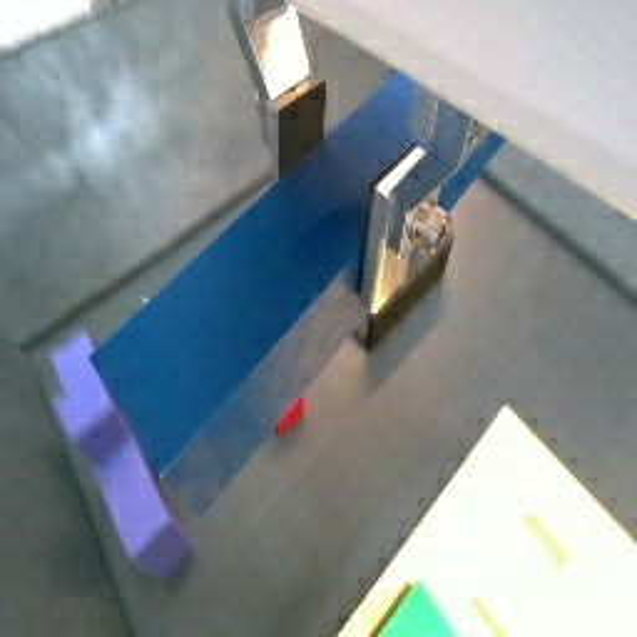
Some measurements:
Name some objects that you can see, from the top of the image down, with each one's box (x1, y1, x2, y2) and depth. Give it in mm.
- purple block: [52, 333, 192, 580], 263 mm
- red block: [274, 398, 304, 435], 366 mm
- cream board: [341, 408, 637, 637], 271 mm

